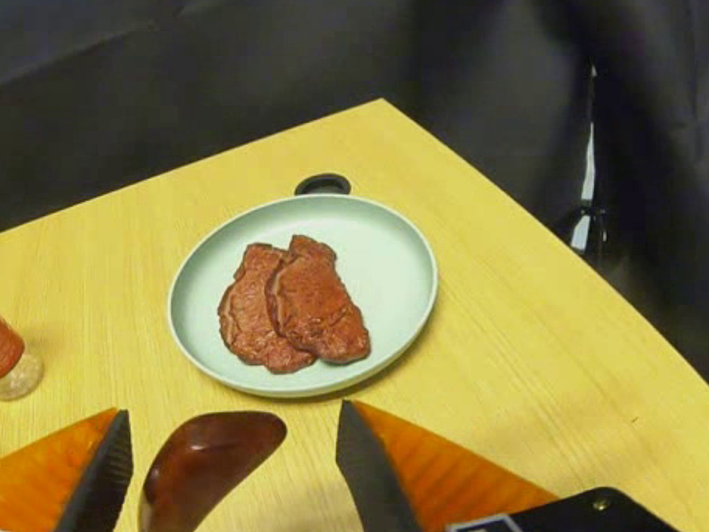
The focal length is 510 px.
Input: Between the pale green plate at (x=394, y=255) and the tabletop at (x=565, y=364), how far is it (metres)?
Output: approx. 0.162 m
Input: Pick the nearer of the pale green plate at (x=394, y=255) and pixel (x=417, y=385).
Output: pixel (x=417, y=385)
Input: What depth would a depth sensor at the camera report for the tabletop at (x=565, y=364) (metres)?
Output: approx. 0.312 m
Input: Less than 0.15 m from the camera: is that where pixel (x=610, y=406) is? True or false?
Output: false
Input: In this picture, how far from the camera is pixel (x=412, y=389) (metres)?
Output: approx. 0.320 m
Input: which one is more distant pixel (x=229, y=176) or pixel (x=395, y=213)
Output: pixel (x=229, y=176)
Input: Estimate depth: pixel (x=31, y=56). (Unit: metres)
Output: approx. 0.481 m
